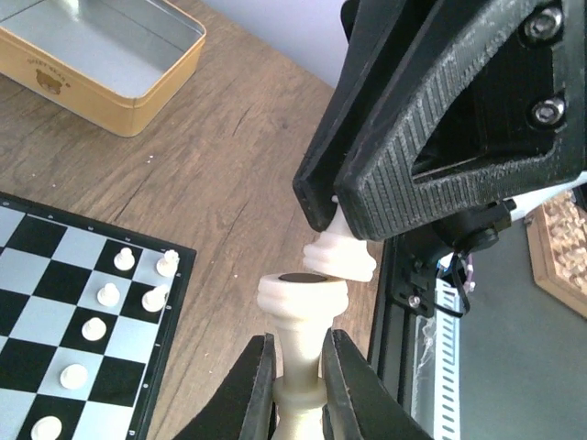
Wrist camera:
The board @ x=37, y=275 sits 276 millimetres from the camera.
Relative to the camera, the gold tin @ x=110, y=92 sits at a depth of 343 millimetres.
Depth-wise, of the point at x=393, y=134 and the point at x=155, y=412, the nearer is the point at x=393, y=134.
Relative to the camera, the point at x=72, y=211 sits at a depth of 329 millimetres.
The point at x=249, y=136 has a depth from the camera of 481 millimetres.
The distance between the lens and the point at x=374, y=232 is 71 millimetres.
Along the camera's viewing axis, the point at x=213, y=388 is 310 millimetres out.
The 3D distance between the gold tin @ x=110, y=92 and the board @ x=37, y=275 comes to 182 millimetres.
